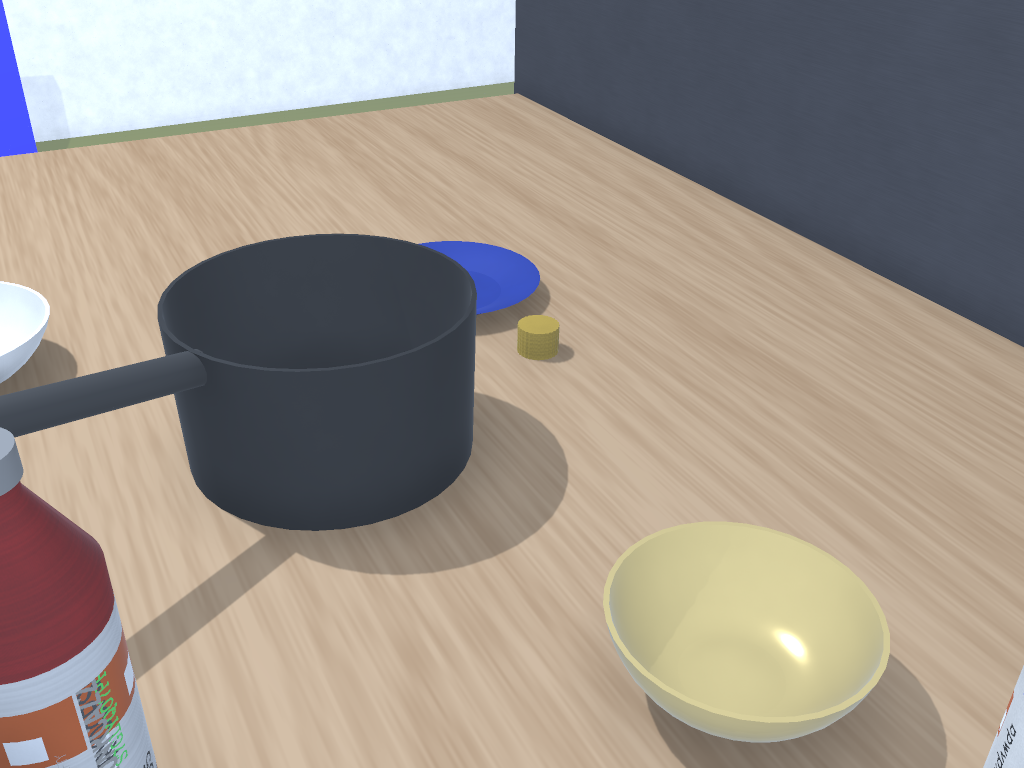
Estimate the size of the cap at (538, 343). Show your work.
Real size ≈ 3.7 cm
Opposite edges: (538, 315), (538, 359)
Size in the image = 359 - 315 = 44 px
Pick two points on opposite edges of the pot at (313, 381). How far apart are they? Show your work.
Real size ≈ 23.2 cm
Opposite edges: (85, 375), (473, 386)
Size in the image = √((473 - 85)² + (386 - 375)²) = 388 px
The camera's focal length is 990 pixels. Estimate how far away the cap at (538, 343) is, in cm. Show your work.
Distance = focal length · real size / size in the image = 990 · 3.7 / 44 = 83.2 cm
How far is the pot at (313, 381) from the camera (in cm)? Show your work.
Distance = focal length · real size / size in the image = 990 · 23.2 / 388 = 59.2 cm
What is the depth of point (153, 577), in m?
0.572
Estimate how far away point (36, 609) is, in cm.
35.0
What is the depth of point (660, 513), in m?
0.632
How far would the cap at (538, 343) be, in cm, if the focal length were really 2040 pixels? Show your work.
Distance = focal length · real size / size in the image = 2040 · 3.7 / 44 = 171.5 cm
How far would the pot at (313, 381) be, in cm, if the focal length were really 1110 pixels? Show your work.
Distance = focal length · real size / size in the image = 1110 · 23.2 / 388 = 66.4 cm
